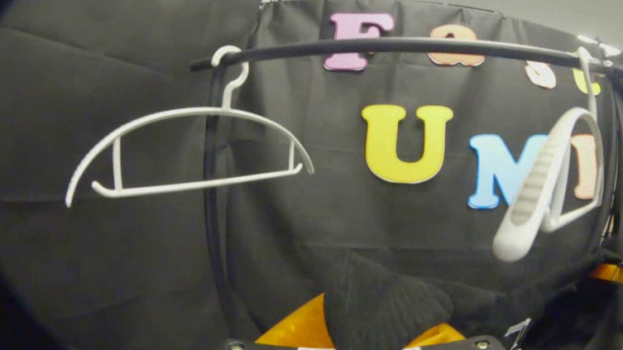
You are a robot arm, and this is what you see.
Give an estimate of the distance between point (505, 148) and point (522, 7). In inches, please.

95.8 inches

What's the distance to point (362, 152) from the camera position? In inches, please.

36.2 inches

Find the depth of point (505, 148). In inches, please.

30.3 inches

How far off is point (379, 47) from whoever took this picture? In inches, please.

10.3 inches

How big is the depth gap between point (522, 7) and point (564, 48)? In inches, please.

33.9 inches

